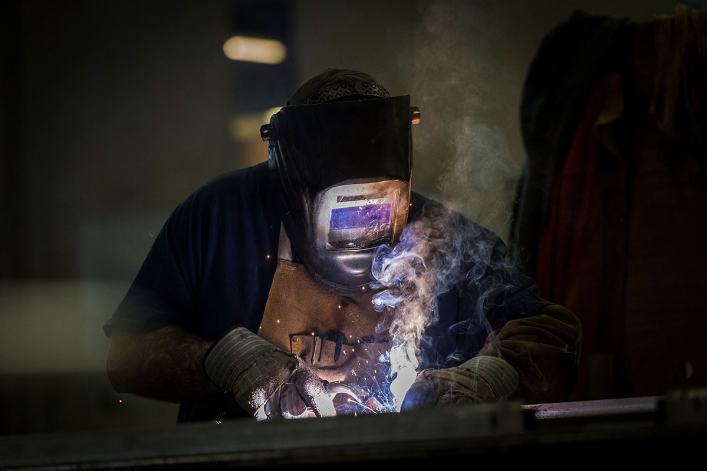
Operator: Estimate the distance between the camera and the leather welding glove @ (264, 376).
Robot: about 88.5 centimetres
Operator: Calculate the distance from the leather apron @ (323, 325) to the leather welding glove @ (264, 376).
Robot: about 12.8 centimetres
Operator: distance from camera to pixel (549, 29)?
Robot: about 116.7 centimetres
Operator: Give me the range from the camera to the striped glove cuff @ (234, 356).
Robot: about 90.6 centimetres
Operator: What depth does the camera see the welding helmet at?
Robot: about 93.7 centimetres
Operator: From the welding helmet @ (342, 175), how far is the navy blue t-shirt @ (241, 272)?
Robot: about 22.2 centimetres
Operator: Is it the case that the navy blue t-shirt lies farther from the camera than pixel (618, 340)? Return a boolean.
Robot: false
